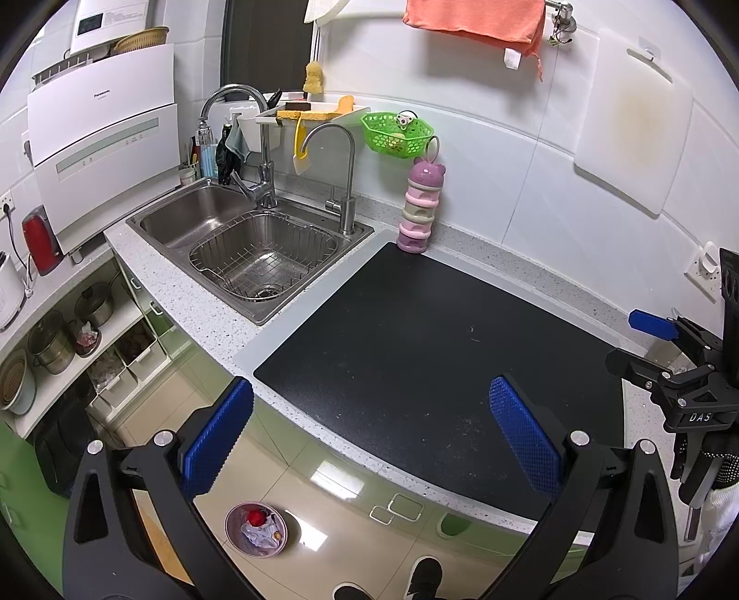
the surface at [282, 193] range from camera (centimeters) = 86
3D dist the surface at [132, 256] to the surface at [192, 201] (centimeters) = 41
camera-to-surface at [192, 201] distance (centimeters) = 88
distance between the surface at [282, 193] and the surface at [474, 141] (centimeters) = 61
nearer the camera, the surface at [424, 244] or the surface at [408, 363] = surface at [408, 363]
